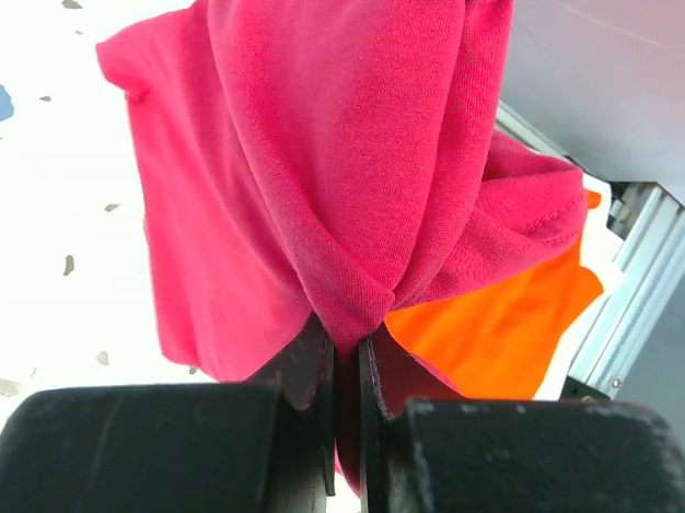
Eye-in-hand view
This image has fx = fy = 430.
Can you tell how far the spot at pixel <636, 129> is from the camera? Reply in plain English.

In camera coordinates, the spot at pixel <636, 129> has a depth of 32.0 cm.

Can you tell how far the spot at pixel <132, 382> is from the camera? Reply in plain English.

In camera coordinates, the spot at pixel <132, 382> has a depth of 29.5 cm.

Can you tell how far the spot at pixel <41, 223> is from the camera? Reply in plain English.

In camera coordinates, the spot at pixel <41, 223> has a depth of 26.1 cm.

Can you tell how far the spot at pixel <281, 114> is from the camera? Reply in plain English.

In camera coordinates, the spot at pixel <281, 114> has a depth of 12.4 cm.

Can you tell how far the spot at pixel <231, 434> is from the camera? Reply in plain English.

In camera coordinates, the spot at pixel <231, 434> has a depth of 3.2 cm.

Can you tell how far the spot at pixel <486, 12> is from the camera? Reply in plain English.

In camera coordinates, the spot at pixel <486, 12> has a depth of 11.6 cm.

If I'm looking through this camera, how far away is the spot at pixel <440, 195>? Reply in plain English.

From where the picture was taken, the spot at pixel <440, 195> is about 11.9 cm away.

